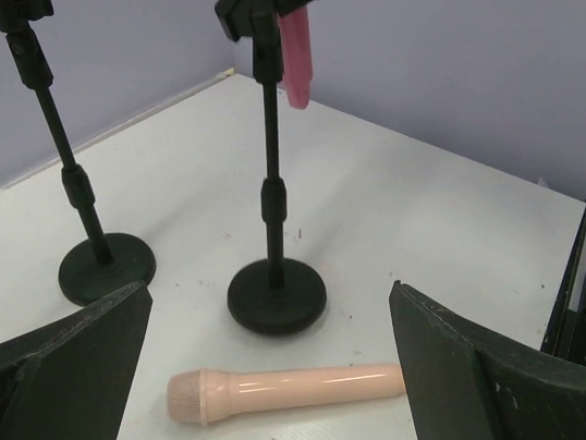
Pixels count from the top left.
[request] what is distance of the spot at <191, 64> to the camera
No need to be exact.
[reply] Estimated at 0.86 m.
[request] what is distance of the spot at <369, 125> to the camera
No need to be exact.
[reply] Estimated at 0.80 m.
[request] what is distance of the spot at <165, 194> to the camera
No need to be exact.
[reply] Estimated at 0.62 m.
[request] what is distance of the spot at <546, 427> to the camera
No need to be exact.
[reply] Estimated at 0.06 m.
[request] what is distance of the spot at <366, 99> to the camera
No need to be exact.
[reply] Estimated at 0.83 m.
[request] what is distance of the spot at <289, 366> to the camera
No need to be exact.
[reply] Estimated at 0.43 m.
